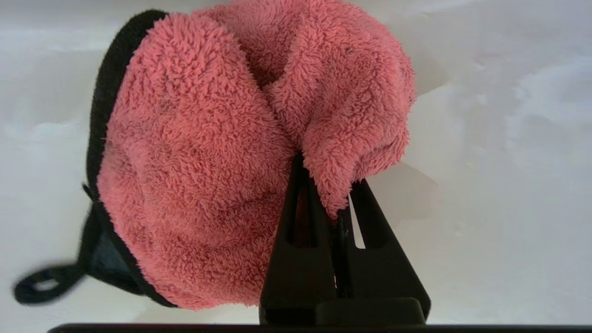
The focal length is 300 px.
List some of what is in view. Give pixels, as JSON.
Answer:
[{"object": "towel", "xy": [222, 138]}]

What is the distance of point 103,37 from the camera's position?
0.150 meters
